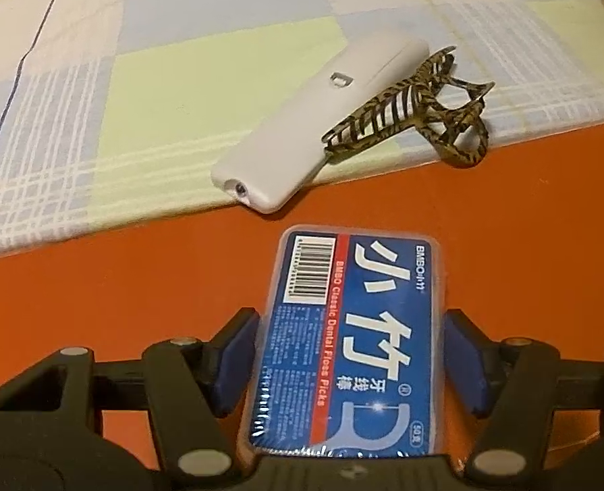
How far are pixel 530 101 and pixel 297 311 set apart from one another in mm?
193

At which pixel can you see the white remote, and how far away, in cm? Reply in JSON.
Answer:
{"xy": [319, 129], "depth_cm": 22.6}

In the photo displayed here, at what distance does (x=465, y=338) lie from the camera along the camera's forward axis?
0.12m

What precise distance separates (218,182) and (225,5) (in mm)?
178

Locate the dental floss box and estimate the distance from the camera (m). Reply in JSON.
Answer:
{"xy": [349, 342], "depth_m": 0.139}

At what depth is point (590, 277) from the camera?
18.8 centimetres

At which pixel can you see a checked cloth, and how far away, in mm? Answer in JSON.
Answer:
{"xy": [164, 38], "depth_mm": 305}

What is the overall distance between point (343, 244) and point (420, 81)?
0.377 feet

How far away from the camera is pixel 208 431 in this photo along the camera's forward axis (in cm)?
7.3

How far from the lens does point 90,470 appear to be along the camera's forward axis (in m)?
0.06

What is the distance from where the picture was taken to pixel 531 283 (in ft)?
0.62

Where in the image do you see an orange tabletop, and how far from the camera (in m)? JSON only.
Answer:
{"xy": [569, 240], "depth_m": 0.200}

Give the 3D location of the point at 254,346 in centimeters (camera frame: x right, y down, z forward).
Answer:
(-1.4, 2.8, 14.0)

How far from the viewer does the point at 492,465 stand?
0.198 ft

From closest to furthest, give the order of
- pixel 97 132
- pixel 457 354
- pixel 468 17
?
1. pixel 457 354
2. pixel 97 132
3. pixel 468 17

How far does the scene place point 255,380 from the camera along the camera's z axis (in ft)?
0.45

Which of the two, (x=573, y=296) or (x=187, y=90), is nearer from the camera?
(x=573, y=296)

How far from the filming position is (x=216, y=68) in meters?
0.28

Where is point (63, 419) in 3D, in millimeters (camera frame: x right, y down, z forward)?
(-38, 28, 71)

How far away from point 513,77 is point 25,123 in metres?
0.29

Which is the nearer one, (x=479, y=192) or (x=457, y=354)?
(x=457, y=354)
